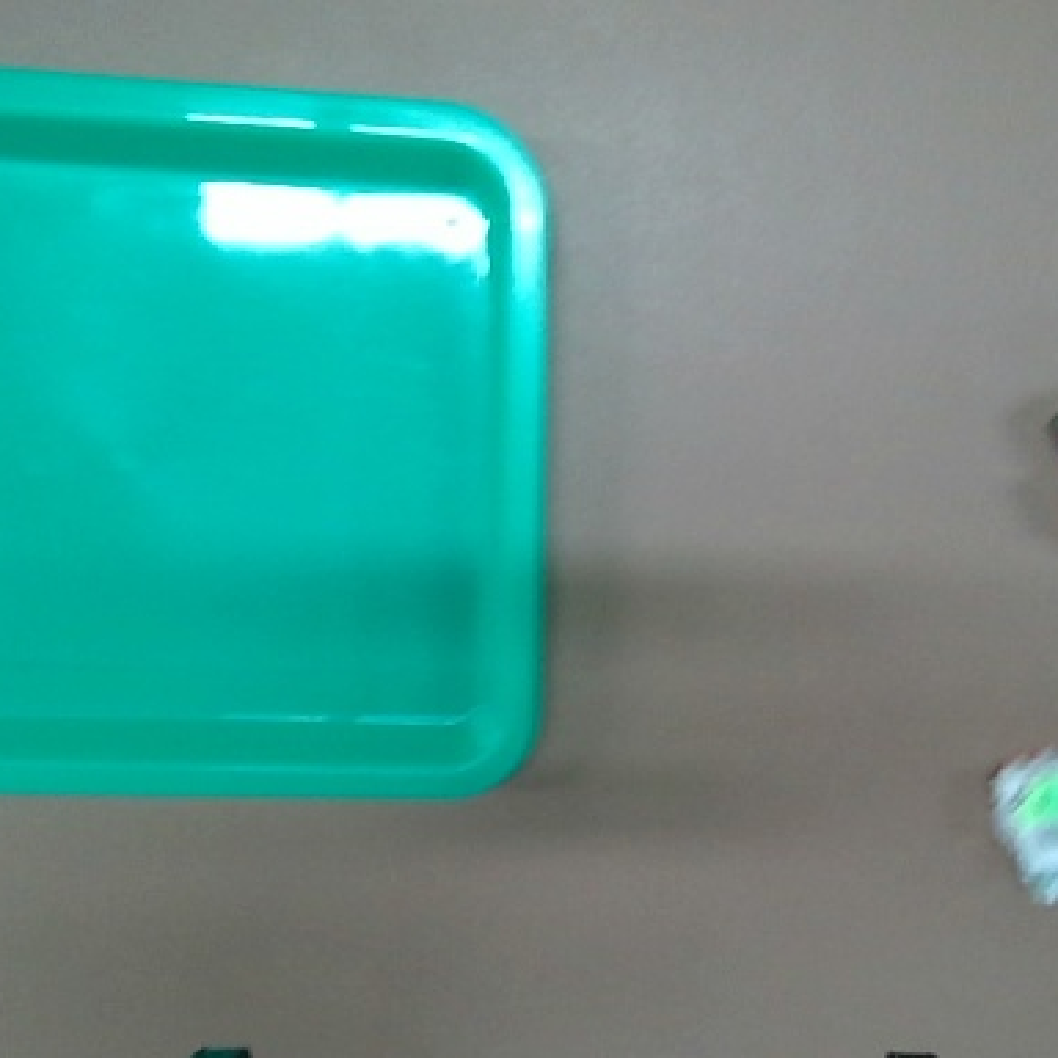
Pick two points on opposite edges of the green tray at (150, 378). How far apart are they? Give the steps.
Physical span ≈ 26.2 cm
Opposite edges: (140, 791), (149, 83)
Span in pixels = √((149 - 140)² + (791 - 83)²) = 708 px
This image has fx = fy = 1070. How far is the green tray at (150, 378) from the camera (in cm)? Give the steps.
Distance = focal length × physical span / span in pixels = 1070 × 26.2 / 708 = 39.6 cm
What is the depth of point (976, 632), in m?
0.475
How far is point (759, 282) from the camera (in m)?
0.426
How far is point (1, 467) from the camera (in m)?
0.418
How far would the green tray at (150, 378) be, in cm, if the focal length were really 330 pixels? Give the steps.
Distance = focal length × physical span / span in pixels = 330 × 26.2 / 708 = 12.2 cm
